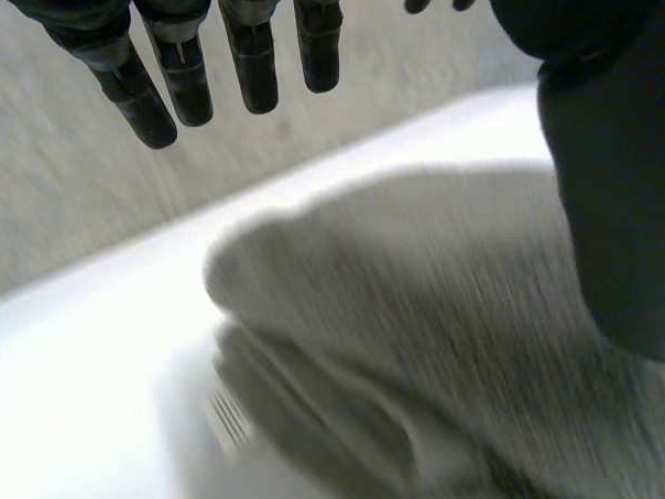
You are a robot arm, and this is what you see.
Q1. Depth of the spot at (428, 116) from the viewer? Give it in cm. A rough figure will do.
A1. Close to 80 cm.

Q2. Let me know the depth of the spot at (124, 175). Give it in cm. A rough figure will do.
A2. The spot at (124, 175) sits about 58 cm away.

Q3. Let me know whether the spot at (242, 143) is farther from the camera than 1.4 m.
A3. no

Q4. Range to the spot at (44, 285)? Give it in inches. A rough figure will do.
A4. The spot at (44, 285) sits about 21 in away.

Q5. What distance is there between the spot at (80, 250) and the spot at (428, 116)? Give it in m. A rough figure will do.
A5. roughly 0.61 m

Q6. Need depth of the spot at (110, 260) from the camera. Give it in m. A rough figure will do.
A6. I'd estimate 0.55 m.

